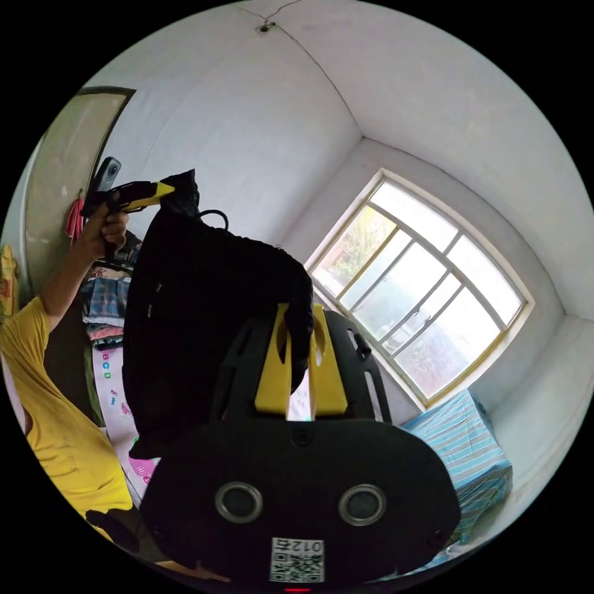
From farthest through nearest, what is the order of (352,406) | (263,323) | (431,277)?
1. (431,277)
2. (263,323)
3. (352,406)

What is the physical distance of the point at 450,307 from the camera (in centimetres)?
143.6

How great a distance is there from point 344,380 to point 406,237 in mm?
2244

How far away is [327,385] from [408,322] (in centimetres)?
209.5

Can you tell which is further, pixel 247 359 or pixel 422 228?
pixel 422 228

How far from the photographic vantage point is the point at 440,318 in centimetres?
150.9

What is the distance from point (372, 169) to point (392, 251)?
3.612ft

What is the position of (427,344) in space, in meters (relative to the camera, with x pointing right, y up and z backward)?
(1.478, -0.478, -1.595)

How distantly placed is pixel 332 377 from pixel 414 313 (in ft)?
6.842

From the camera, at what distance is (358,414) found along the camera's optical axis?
0.180ft

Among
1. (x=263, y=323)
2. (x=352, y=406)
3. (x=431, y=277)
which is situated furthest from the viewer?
(x=431, y=277)

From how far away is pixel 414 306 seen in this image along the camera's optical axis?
5.558 feet

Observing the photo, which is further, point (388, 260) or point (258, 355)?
point (388, 260)

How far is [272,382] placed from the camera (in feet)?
0.219

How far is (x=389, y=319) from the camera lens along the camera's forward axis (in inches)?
73.81

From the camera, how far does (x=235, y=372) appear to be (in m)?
0.071

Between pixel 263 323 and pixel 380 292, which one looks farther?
pixel 380 292

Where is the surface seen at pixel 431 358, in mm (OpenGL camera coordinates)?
(1547, -646, -1563)

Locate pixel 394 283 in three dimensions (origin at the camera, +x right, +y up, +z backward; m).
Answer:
(1.152, 0.220, -1.838)

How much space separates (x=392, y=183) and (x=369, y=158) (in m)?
0.456

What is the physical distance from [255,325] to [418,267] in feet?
7.042

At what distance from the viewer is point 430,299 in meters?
1.574

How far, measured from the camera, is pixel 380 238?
1.926 m
